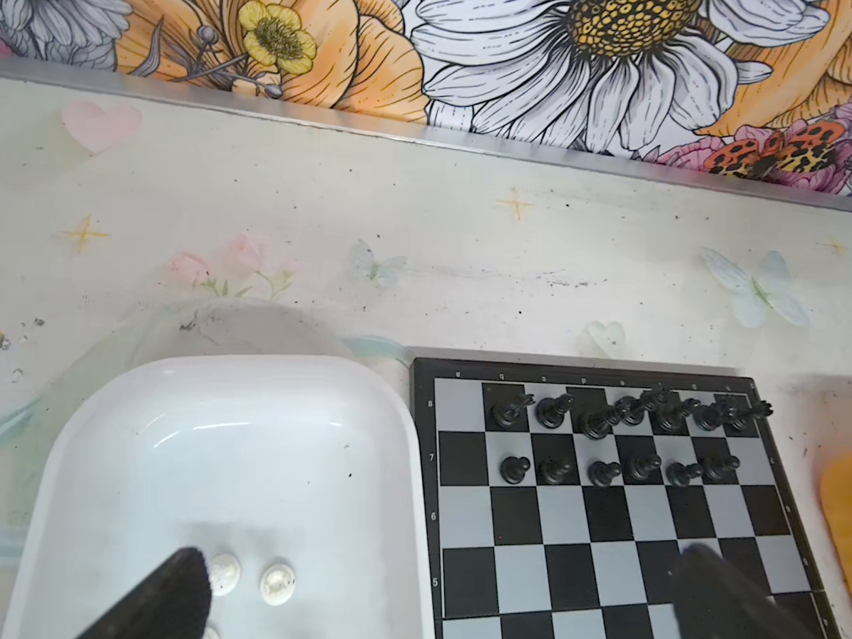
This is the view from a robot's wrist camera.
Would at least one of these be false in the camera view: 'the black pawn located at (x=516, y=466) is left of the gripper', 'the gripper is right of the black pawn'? Yes
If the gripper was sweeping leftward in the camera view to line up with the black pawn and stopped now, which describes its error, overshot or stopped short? Overshot
